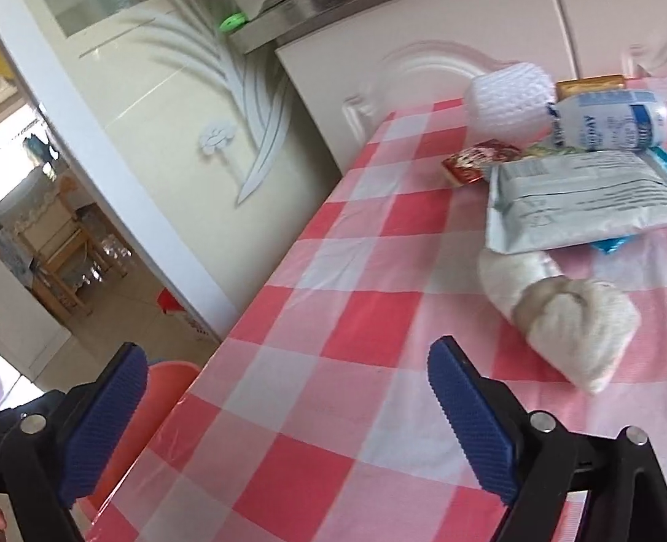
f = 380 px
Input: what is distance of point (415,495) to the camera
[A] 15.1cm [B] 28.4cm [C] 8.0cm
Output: A
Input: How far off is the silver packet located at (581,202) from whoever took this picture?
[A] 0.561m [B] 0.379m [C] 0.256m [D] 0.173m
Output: D
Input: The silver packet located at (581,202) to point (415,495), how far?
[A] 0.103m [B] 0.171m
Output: B
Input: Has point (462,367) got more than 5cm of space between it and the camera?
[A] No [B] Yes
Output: B
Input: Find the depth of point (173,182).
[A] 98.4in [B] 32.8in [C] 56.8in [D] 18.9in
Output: D
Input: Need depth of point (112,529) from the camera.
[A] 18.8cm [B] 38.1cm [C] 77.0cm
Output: A
